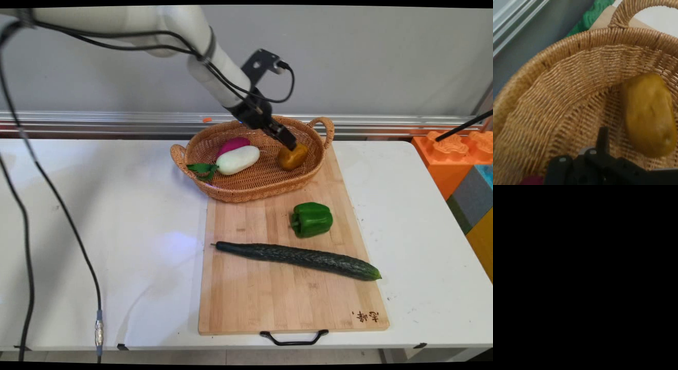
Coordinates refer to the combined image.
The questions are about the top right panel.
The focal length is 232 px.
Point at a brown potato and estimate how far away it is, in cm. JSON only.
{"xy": [649, 113], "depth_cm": 25.2}
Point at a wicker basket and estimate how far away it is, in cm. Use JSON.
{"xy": [563, 100], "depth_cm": 27.4}
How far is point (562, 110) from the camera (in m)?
0.274
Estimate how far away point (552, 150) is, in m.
0.261
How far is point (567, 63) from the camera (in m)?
0.261
